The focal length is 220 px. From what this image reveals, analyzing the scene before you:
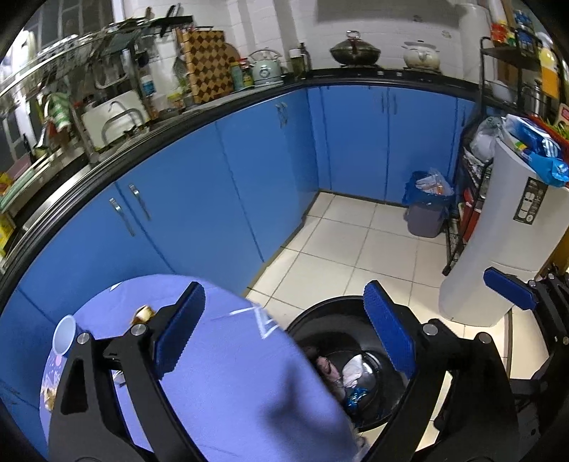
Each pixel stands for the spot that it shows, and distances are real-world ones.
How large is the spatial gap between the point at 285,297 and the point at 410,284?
58.6cm

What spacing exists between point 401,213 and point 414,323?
1.364 metres

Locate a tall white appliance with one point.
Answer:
(498, 231)

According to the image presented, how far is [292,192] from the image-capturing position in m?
1.144

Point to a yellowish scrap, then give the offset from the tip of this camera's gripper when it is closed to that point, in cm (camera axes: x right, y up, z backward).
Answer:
(144, 313), offset (-18.9, -8.0, -10.8)

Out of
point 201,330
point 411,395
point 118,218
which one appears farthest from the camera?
point 118,218

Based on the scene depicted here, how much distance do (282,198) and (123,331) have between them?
36.00 inches

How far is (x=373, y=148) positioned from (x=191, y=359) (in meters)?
1.261

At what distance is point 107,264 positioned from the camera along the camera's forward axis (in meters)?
0.411

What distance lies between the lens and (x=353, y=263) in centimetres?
103.9

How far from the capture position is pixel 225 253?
81.5 centimetres

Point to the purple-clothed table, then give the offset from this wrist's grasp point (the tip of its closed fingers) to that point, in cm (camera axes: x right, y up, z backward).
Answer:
(213, 384), offset (-8.1, -14.5, -6.7)

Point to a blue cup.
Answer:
(64, 336)

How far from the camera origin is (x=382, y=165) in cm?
116.2

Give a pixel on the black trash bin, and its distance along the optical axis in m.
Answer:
[331, 302], 0.334 m

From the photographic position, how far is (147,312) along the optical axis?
0.787ft

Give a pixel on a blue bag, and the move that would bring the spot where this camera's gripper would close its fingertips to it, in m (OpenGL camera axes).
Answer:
(416, 192), offset (0.667, 0.218, -0.821)

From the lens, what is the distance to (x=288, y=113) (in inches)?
37.95

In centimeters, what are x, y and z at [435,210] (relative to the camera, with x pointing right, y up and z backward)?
(75.9, 9.3, -90.7)

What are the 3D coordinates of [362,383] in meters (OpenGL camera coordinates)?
(0.188, -0.367, -0.401)

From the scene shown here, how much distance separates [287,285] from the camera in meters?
1.014

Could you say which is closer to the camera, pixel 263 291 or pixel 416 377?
pixel 416 377

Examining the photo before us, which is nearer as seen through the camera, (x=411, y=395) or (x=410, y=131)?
(x=411, y=395)
